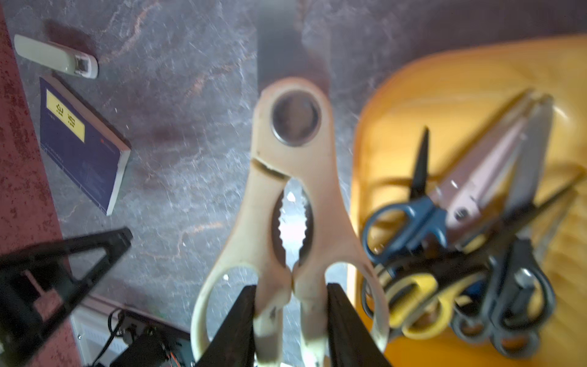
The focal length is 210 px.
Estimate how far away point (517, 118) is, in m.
0.163
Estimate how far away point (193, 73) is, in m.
0.250
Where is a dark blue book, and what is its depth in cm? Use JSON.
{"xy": [83, 143], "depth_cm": 32.7}
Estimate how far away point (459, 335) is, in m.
0.183
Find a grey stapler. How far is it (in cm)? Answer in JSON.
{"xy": [57, 57], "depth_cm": 27.0}
